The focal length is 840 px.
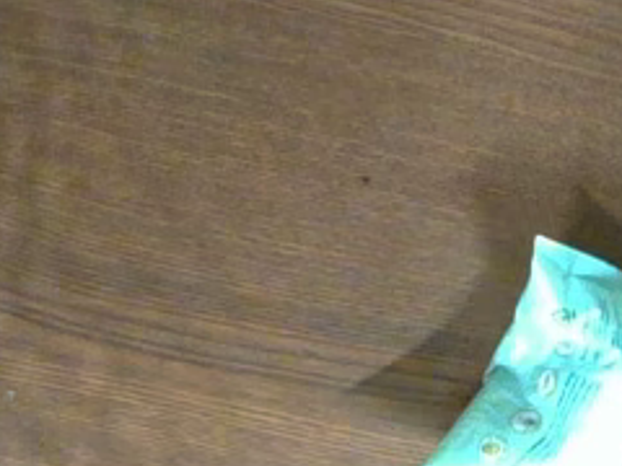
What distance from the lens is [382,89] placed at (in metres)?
0.38

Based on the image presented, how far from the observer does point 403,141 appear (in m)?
0.38

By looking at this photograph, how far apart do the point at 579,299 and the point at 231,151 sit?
0.16 m

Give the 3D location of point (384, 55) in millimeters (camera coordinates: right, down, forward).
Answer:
(34, -81, 379)

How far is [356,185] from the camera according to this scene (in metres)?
0.38

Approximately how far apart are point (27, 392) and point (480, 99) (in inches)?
9.44

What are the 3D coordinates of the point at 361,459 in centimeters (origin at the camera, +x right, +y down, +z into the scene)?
(2.3, 10.0, 38.1)

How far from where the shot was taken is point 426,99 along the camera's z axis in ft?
1.25

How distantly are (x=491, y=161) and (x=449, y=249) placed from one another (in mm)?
44

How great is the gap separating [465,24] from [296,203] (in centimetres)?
11.3

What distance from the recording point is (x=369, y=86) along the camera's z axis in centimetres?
37.8

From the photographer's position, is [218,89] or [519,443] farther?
[218,89]

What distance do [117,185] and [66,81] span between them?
5.2cm

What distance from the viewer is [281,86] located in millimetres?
376

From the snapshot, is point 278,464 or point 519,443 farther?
point 278,464

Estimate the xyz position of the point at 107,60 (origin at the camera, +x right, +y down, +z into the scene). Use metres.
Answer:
(-0.091, -0.077, 0.372)

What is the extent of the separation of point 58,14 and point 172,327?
14.9 centimetres

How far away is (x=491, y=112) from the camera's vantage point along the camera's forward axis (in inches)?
15.02

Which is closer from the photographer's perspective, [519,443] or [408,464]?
[519,443]

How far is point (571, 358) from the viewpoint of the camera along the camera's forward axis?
34.9 cm

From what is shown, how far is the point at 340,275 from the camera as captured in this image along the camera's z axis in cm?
37.9
